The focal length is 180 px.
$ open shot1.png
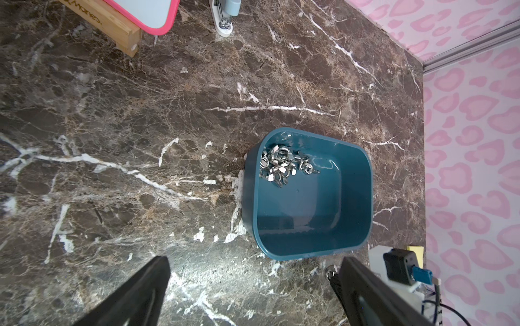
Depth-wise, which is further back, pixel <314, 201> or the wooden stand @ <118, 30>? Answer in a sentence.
Between pixel <314, 201> and the wooden stand @ <118, 30>, the greater distance from the camera belongs to pixel <314, 201>.
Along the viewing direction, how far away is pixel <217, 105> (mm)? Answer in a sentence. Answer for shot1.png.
The distance from the camera to pixel <217, 105> is 274 mm.
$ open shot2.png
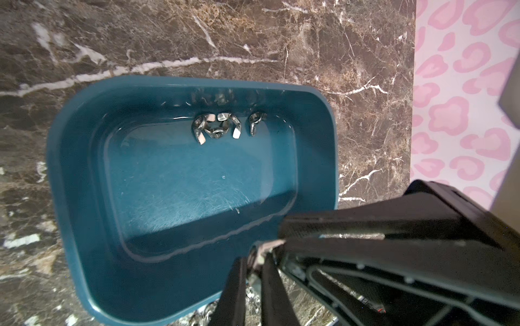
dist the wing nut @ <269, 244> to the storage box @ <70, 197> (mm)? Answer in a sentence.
The storage box @ <70, 197> lies at a distance from the wing nut @ <269, 244> of about 123 mm.
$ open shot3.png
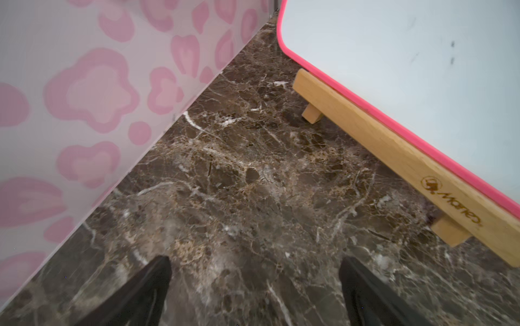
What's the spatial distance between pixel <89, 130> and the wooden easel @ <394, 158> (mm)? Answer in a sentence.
In the real scene, pixel <89, 130> and the wooden easel @ <394, 158> are separated by 315 mm, point to point.
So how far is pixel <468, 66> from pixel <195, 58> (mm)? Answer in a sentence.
Pixel <195, 58> lies at a distance from pixel <468, 66> of about 303 mm.
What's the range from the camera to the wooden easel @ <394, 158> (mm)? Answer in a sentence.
From where the picture was taken, the wooden easel @ <394, 158> is about 133 mm away.
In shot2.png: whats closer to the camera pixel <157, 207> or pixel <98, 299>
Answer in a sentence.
Of pixel <157, 207> and pixel <98, 299>, the lower depth value goes to pixel <98, 299>.
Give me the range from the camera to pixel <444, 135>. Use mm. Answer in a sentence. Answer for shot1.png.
The camera is separated from pixel <444, 135> by 611 mm.
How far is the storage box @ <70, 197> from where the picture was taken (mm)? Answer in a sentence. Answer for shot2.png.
The camera depth at the storage box @ <70, 197> is 111 mm.
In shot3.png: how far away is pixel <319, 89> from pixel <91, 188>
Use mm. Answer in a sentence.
A string stretched from pixel <91, 188> to pixel <319, 89> would measure 279 mm.
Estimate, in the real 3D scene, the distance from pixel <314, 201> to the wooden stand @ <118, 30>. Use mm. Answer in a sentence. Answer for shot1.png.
The real-world distance between pixel <314, 201> and the wooden stand @ <118, 30> is approximately 352 mm.
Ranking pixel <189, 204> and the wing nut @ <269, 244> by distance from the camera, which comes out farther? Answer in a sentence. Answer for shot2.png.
Depth comparison of pixel <189, 204> and the wing nut @ <269, 244>: the farther is pixel <189, 204>.
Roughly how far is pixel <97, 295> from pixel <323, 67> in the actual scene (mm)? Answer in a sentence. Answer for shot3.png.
The estimated distance from pixel <323, 67> to pixel <97, 295> is 275 mm.
